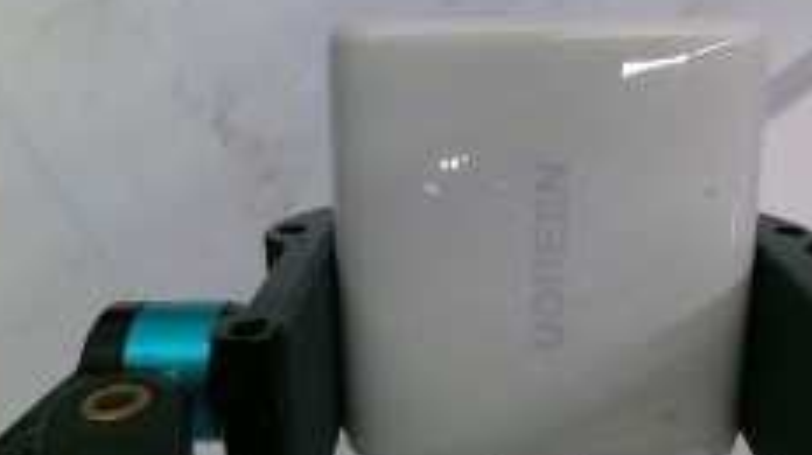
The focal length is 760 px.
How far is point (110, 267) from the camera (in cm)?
24.7
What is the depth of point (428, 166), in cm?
8.5
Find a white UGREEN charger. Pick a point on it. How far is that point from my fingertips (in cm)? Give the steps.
Where the fingertips would meet: pixel (534, 302), depth: about 11.2 cm
White UGREEN charger: pixel (544, 145), depth: about 8.5 cm
Forward = object depth - fingertip depth = 8.5 - 11.2 = -2.7 cm
Right of the fingertips: about -0.2 cm
Down from the fingertips: about -1.9 cm
Straight-line distance = sqrt(forward^2 + right^2 + down^2) = sqrt((-2.7)^2 + (-0.2)^2 + (-1.9)^2) = 3.3 cm
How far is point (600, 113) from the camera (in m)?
0.084
